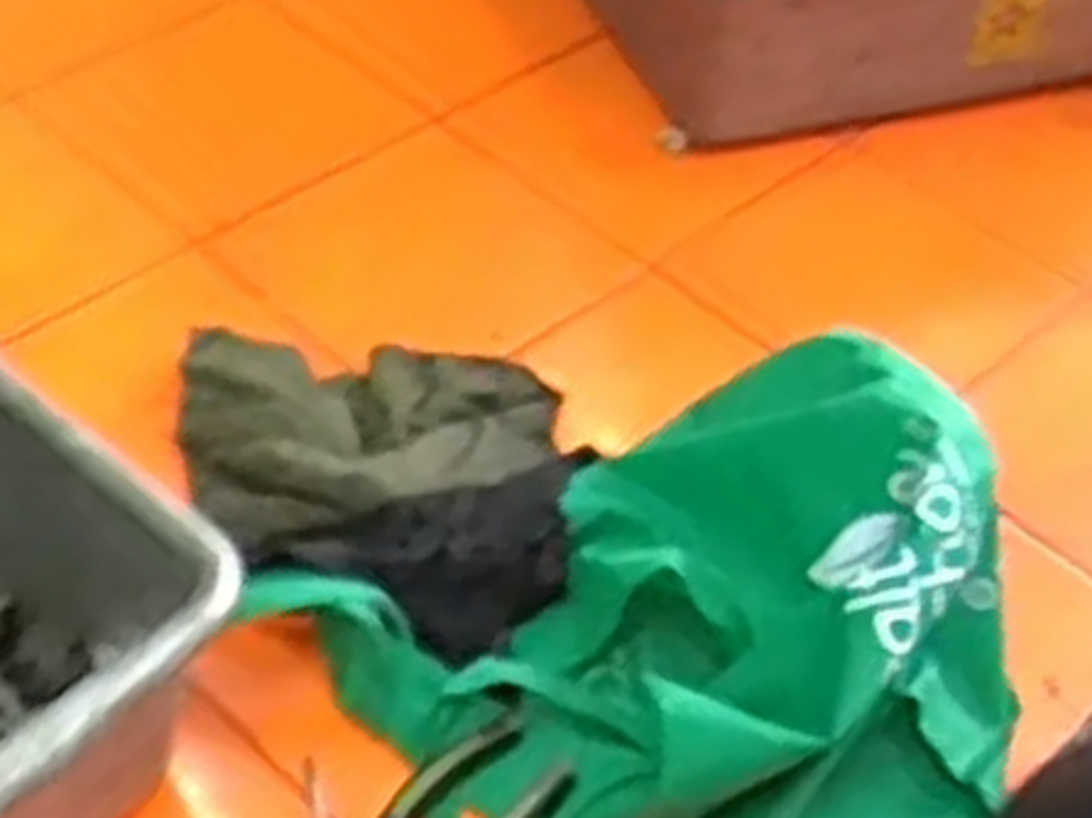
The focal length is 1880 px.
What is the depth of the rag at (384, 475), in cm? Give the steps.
Opposite edges: (182, 457), (591, 457)
Real span ≈ 22.3 cm
Apparent span = 591 - 182 = 409 px
Distance from the camera = focal length · real span / apparent span = 1880 · 22.3 / 409 = 102.5 cm
